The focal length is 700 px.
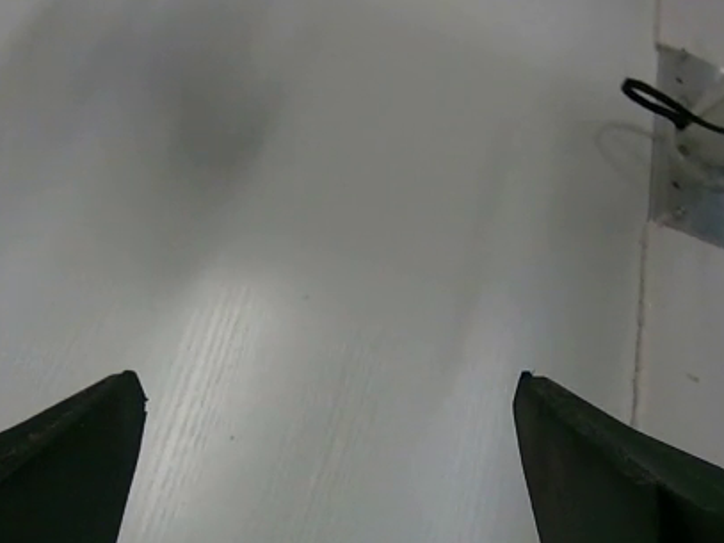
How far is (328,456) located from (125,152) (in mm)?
228

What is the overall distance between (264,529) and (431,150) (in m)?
0.288

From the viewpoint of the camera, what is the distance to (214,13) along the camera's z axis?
51.5 cm

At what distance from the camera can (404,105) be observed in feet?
1.717

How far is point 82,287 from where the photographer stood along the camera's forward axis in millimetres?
393

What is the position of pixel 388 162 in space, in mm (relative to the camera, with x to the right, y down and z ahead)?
(19, -76, 495)

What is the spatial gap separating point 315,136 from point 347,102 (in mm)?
43

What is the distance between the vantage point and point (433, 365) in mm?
429

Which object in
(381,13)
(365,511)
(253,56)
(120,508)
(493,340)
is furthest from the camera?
(381,13)

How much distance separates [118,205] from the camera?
1.386 feet

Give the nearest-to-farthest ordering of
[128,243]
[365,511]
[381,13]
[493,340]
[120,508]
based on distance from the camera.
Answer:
1. [120,508]
2. [365,511]
3. [128,243]
4. [493,340]
5. [381,13]

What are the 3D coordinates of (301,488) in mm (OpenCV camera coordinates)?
(-33, 118, 373)

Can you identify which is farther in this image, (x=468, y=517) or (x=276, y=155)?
(x=276, y=155)

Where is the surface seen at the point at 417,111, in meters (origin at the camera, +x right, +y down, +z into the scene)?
(0.041, -0.118, 0.525)

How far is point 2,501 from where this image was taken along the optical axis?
90mm

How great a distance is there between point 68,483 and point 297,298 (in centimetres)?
31.6

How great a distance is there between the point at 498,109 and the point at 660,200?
14.4 centimetres

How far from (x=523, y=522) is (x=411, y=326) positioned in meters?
0.134

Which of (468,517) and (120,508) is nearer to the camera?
(120,508)

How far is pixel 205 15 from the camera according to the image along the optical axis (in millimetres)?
512

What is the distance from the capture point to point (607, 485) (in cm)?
9.7

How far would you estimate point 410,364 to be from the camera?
0.426 metres

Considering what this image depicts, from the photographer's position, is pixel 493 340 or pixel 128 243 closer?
pixel 128 243
